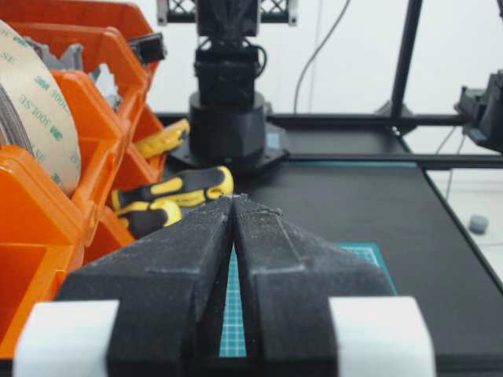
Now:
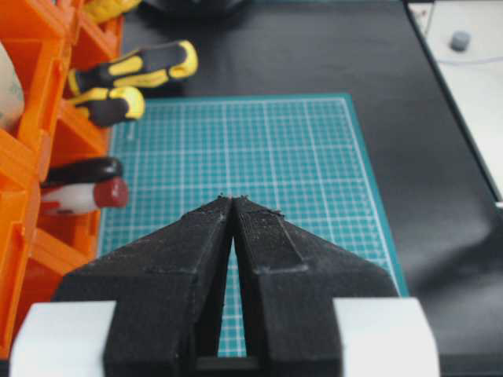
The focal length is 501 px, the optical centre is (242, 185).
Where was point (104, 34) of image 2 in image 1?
[148, 164]
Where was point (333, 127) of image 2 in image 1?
hidden
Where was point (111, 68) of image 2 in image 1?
[152, 188]
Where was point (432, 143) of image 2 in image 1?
[465, 291]
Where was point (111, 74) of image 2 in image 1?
[153, 193]
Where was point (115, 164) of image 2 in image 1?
hidden
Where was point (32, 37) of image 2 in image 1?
[91, 136]
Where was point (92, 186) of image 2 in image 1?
hidden
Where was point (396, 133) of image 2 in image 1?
[426, 281]
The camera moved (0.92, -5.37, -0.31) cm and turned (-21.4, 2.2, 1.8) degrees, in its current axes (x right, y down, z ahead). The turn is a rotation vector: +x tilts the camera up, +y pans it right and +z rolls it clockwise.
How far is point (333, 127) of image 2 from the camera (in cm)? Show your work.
In image 1: hidden, so can't triangulate
Estimated depth ≈ 59.0 cm
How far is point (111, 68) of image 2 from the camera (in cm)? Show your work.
In image 1: (152, 188)
Lens distortion: small
With the camera's turn undone = (152, 188) rotated by (21.4, -2.2, -1.8) degrees = (122, -5)
Parallax in y = -5 − 68 = -73 px
Pixels from centre = -5 − 185 = -190 px
Depth = (focal length × move down − pixels from centre × move ahead) / parallax = (501 × (-5.37) − (-190) × (-0.31)) / (-73) = (-2690.37 − 58.9) / (-73) = -2749.27 / (-73) = 37.7 cm
